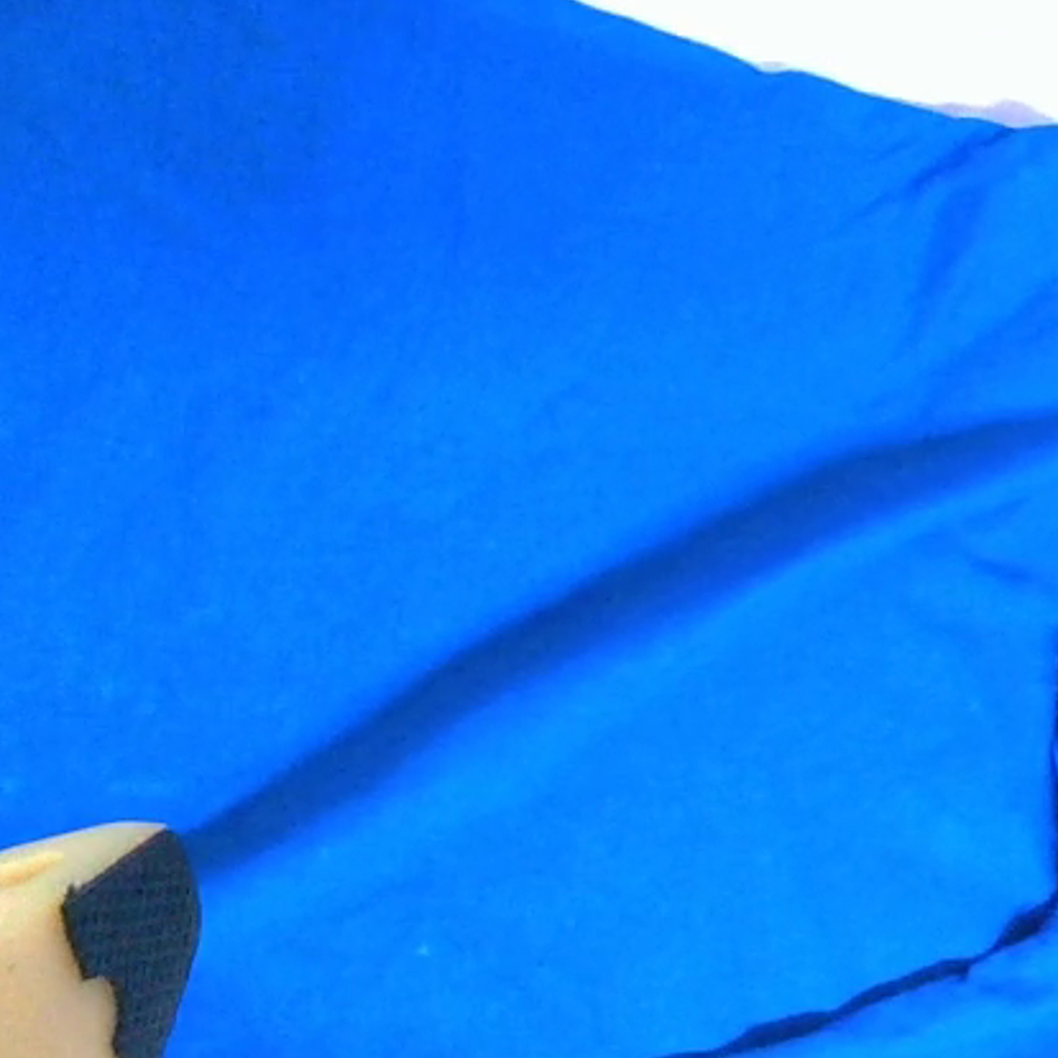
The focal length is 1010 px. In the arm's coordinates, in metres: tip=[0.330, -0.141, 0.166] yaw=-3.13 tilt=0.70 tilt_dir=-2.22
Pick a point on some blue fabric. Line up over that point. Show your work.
Blue fabric: at (693, 555)
Where the gripper would land: (385, 710)
Gap right in the image ≈ 0.075 m
Gap up in the image ≈ 0.036 m
Image right, in the arm's axes = (cos(yaw), sin(yaw)) = (cos(-3.13), sin(-3.13)) = (-1.000, -0.012)
Image up, in the arm's axes = (-sin(yaw), cos(yaw)) = (0.012, -1.000)
Move = gap right · image right + gap up · image up = 0.075 · (-1.000, -0.012) + 0.036 · (0.012, -1.000) = (-0.075, -0.037) m
Goal = tip + move = (0.330, -0.141) + (-0.075, -0.037) = (0.255, -0.178) m
Length of the move = √((-0.075)² + (-0.037)²) = 0.084 m
Already lined up (within 0.02 m)? 0.084 ≥ 0.02, so no
